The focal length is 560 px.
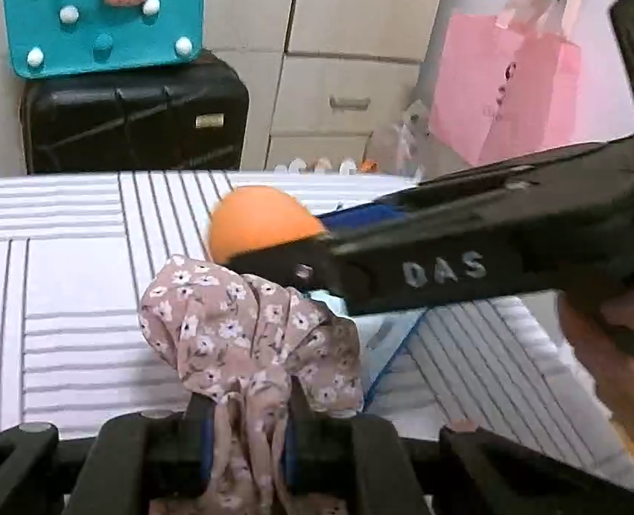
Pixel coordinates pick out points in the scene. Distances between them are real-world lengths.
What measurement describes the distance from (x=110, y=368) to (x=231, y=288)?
0.10m

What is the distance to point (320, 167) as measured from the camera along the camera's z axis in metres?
1.22

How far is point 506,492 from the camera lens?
70 mm

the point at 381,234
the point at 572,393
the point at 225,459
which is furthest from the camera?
the point at 572,393

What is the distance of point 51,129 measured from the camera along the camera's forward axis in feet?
2.33

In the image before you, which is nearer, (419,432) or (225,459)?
(225,459)

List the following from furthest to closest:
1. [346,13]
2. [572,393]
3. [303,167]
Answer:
[303,167] → [346,13] → [572,393]

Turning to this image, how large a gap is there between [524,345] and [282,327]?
0.19 m

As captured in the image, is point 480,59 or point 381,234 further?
point 480,59

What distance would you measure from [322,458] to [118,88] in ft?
2.47

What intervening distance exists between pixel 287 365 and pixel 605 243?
0.271 ft

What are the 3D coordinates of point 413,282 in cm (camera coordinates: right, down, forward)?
(2.4, 0.6, 13.4)

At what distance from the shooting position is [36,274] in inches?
9.69

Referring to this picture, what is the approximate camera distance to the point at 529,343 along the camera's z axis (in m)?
0.29

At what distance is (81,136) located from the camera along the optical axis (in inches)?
28.91

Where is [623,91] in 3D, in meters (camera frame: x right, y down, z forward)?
(0.459, -0.241, 0.706)

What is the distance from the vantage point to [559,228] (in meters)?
0.12

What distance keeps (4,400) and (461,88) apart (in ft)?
3.05

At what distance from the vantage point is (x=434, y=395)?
0.25 metres

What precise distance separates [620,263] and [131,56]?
2.543 feet

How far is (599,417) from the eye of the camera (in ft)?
0.85

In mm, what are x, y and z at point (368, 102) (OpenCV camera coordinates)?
(118, -341, 1193)

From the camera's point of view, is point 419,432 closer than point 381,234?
No
